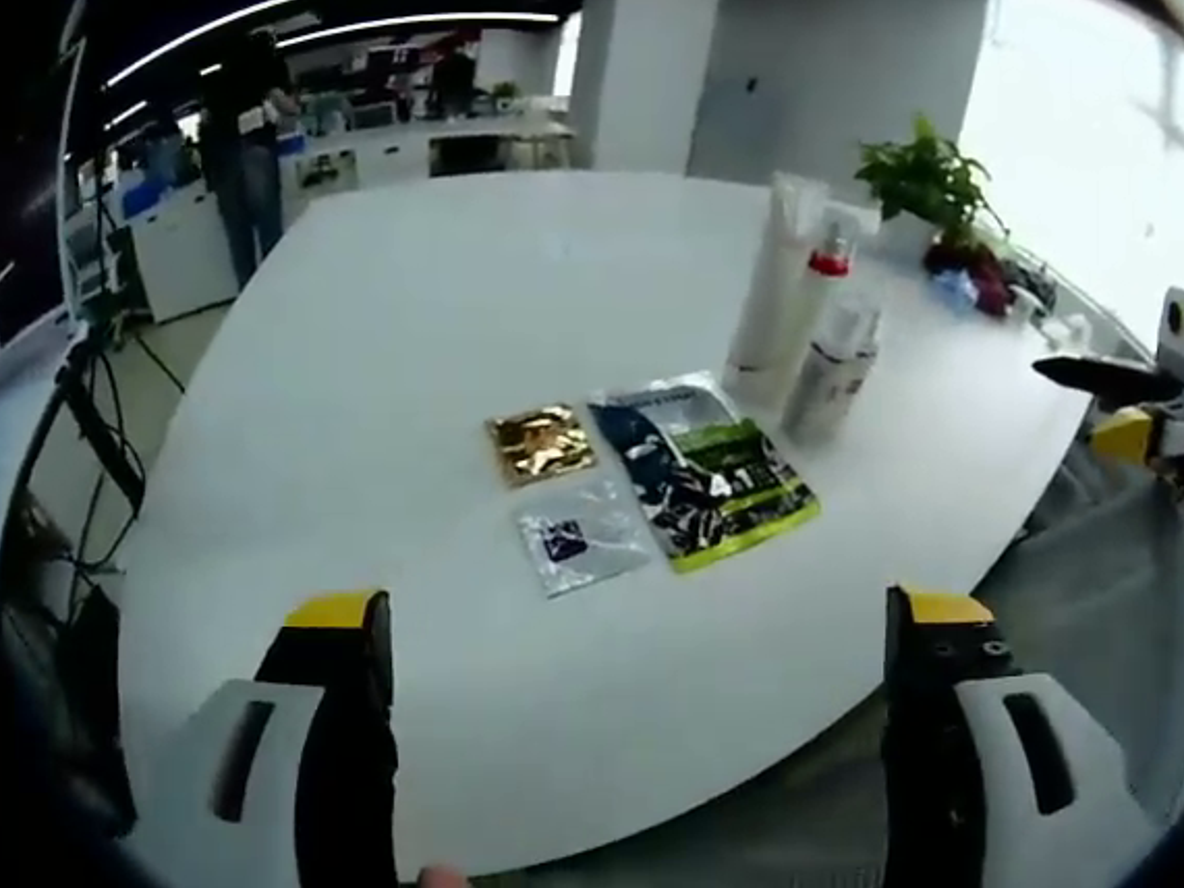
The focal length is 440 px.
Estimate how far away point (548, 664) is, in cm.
18.4
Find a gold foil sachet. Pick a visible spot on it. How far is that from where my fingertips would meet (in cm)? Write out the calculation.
Where the fingertips would meet: pixel (616, 576), depth ~ 12.4 cm
Gold foil sachet: pixel (544, 445), depth ~ 29.4 cm
Forward = object depth - fingertip depth = 29.4 - 12.4 = 17.0 cm
Right of the fingertips ~ -5.2 cm
Down from the fingertips ~ -2.5 cm
Straight-line distance = sqrt(forward**2 + right**2 + down**2) = sqrt(17.0**2 + (-5.2)**2 + (-2.5)**2) = 18.0 cm
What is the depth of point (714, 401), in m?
0.350
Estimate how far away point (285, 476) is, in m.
0.234
